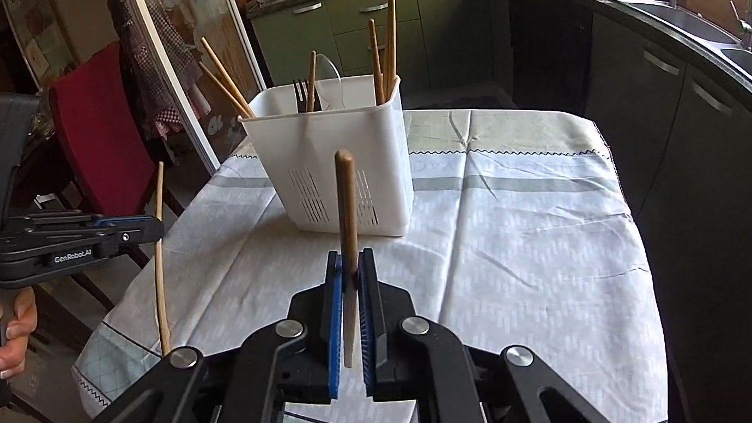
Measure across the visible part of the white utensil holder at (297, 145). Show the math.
True span ≈ 16.0 cm
Edge pixels: (318, 82), (336, 232)
Span in the image = √((336 - 318)² + (232 - 82)²) = 151 px
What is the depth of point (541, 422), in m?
0.044
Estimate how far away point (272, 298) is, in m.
0.326
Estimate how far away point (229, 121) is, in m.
1.269
